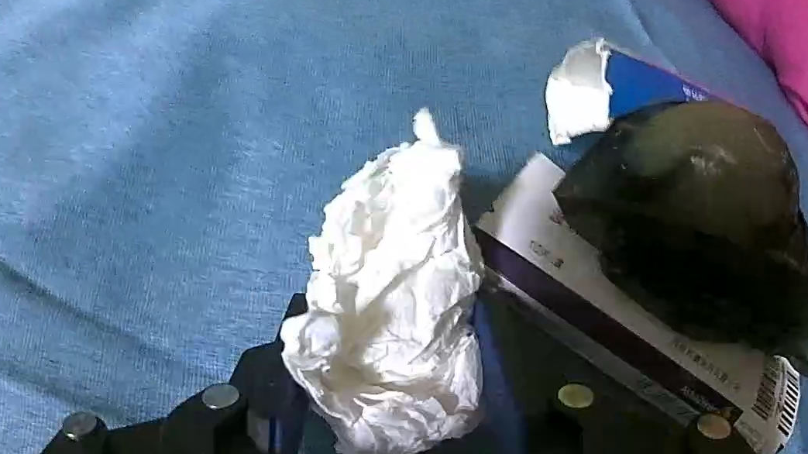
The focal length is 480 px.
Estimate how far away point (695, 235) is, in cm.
9.5
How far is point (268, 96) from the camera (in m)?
0.166
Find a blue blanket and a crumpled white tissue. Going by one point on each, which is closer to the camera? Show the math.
Blue blanket: at (122, 120), depth ~ 14.7 cm
Crumpled white tissue: at (397, 321), depth ~ 9.7 cm
Comparison: 9.7 < 14.7
Closer to the camera: crumpled white tissue
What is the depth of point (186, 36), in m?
0.174
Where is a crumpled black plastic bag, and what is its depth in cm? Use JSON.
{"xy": [695, 221], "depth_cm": 9.5}
